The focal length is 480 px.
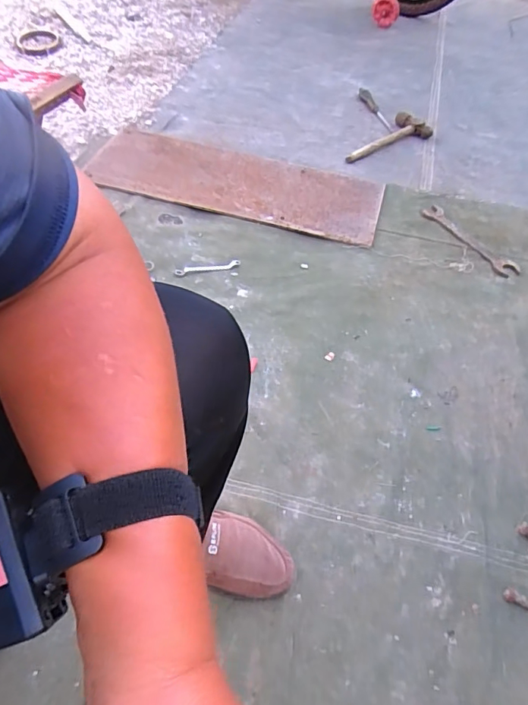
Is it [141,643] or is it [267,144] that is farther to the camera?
[267,144]

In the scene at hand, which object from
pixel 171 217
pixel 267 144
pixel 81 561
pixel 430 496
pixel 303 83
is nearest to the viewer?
pixel 81 561

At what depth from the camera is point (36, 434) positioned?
221 millimetres

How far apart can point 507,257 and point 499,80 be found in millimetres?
806

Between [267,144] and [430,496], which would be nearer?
[430,496]

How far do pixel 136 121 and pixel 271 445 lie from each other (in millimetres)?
1142

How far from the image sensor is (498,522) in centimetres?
71.9

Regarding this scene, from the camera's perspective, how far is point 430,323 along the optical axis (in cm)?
93.8

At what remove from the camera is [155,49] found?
70.14 inches

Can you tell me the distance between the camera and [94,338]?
0.743 ft

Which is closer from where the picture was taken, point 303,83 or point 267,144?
point 267,144

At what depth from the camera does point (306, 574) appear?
67.4 cm

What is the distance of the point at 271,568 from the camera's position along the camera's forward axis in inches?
25.35

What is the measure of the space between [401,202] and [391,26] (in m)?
0.966

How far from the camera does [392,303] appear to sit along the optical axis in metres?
0.981

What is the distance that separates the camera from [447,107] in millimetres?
1425

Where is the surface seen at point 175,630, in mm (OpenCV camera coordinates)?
(-34, 108, 185)

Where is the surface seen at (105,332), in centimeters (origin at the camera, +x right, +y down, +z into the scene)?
(-7.7, -1.0, 22.9)

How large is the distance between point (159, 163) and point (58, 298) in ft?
3.752

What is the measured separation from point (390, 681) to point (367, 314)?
62.1cm

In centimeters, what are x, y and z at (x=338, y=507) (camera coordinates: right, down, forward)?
(11.5, 23.8, 73.2)

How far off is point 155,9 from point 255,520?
2222 millimetres

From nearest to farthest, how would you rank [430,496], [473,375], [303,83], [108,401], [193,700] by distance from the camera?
[193,700] < [108,401] < [430,496] < [473,375] < [303,83]
